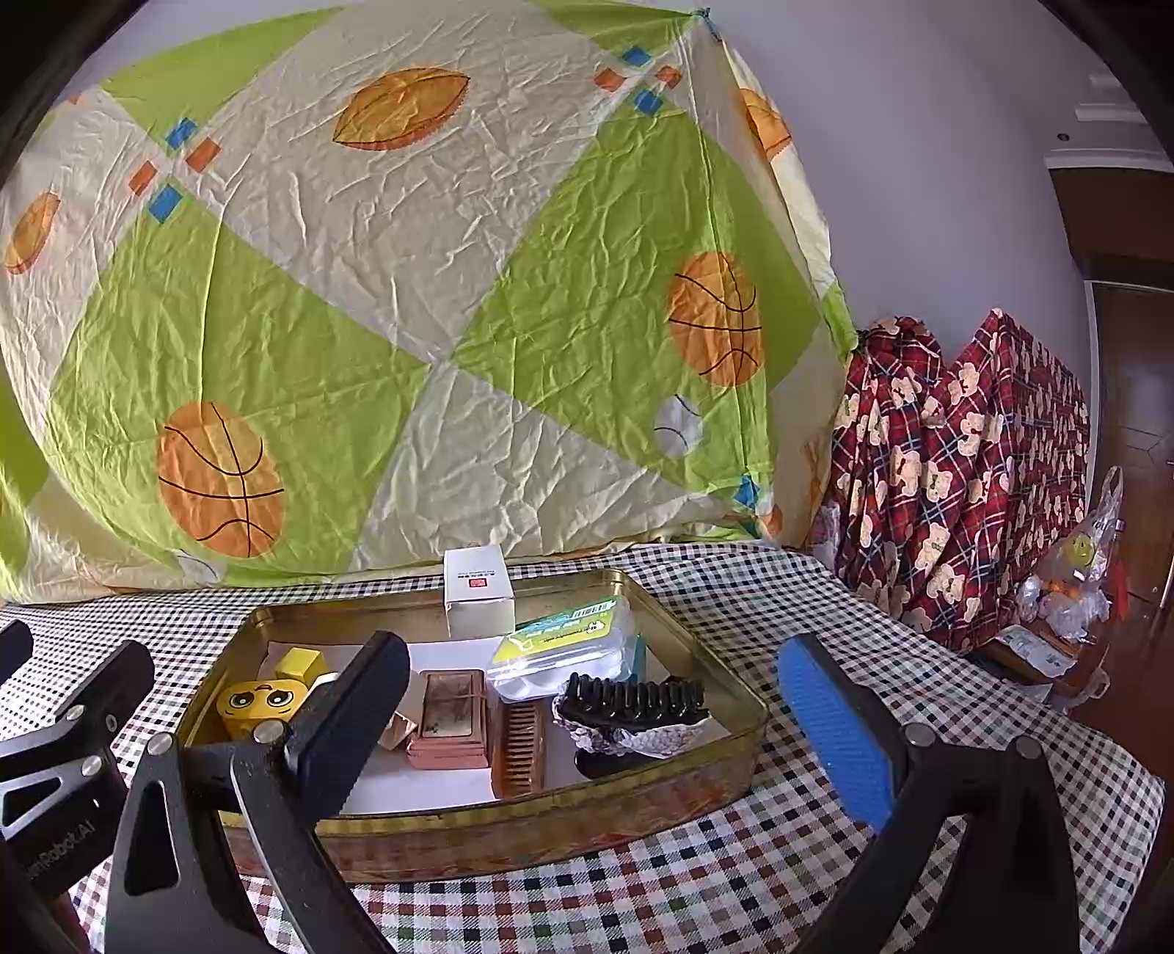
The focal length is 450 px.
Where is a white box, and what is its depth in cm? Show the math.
Location: (478, 594)
Opposite edges: (444, 596), (511, 588)
Apparent size = sqrt((511 - 444)^2 + (596 - 588)^2) = 67 px
True size: about 4.0 cm
Depth = focal length * true size / apparent size = 450 * 4.0 / 67 = 26.9 cm
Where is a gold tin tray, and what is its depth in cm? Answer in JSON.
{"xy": [605, 813], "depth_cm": 15.0}
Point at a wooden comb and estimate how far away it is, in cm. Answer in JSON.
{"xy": [519, 737], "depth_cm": 21.0}
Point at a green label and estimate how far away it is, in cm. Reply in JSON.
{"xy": [580, 624], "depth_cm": 23.6}
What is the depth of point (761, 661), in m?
0.290
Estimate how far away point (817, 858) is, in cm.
13.6
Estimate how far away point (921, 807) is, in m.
0.044
